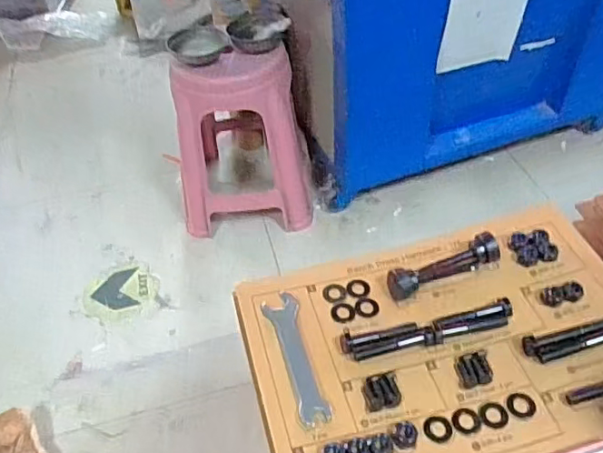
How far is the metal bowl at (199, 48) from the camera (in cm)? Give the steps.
Opposite edges: (166, 45), (231, 45)
Real size across the line of sight ≈ 15.9 cm
Size in pixels = 231 − 166 = 65 px
Focal length ≈ 560 px
Depth = focal length × real size / size in pixels = 560 × 15.9 / 65 = 137.0 cm
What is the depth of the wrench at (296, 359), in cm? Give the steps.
Opposite edges: (280, 294), (325, 422)
Real size across the line of sight ≈ 10.2 cm
Size in pixels = √((325 − 280)² + (422 − 294)²) = 136 px
Depth = focal length × real size / size in pixels = 560 × 10.2 / 136 = 42.0 cm
